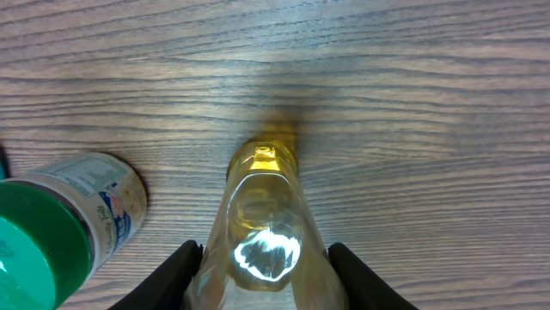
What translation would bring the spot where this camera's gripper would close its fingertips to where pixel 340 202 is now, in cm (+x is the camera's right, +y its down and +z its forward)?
(4.7, -0.2, 9.5)

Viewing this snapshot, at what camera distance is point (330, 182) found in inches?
7.35

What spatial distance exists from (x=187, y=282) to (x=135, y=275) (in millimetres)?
172

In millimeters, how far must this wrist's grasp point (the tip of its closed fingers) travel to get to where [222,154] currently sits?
103

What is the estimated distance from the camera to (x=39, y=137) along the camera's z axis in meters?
0.19

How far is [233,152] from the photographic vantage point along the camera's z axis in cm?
18.5

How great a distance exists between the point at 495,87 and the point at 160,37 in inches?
8.03

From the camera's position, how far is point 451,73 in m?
0.16

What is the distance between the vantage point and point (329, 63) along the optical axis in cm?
16.7

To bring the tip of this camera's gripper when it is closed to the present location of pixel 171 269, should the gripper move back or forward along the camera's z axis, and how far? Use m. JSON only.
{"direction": "back", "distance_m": 0.023}

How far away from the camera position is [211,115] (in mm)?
179

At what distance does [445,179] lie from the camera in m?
0.18

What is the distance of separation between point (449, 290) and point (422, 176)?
0.310 feet

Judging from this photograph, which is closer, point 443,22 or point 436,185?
point 443,22

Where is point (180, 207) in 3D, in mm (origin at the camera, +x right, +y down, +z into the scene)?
(-65, 38, 198)

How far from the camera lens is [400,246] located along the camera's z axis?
19.6 cm

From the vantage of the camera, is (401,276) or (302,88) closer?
(302,88)

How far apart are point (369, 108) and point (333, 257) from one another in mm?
113

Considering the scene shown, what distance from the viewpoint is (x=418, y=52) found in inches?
6.40

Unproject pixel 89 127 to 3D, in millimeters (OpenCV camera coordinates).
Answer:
(-123, -18, 186)

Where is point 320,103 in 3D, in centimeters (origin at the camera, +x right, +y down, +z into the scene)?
(3.0, -3.1, 17.3)

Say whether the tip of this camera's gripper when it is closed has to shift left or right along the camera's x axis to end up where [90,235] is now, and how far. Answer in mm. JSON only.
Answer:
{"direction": "left", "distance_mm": 90}

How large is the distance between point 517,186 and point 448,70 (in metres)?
0.09

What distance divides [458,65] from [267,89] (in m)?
0.11

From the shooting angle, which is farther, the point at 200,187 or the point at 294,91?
the point at 200,187
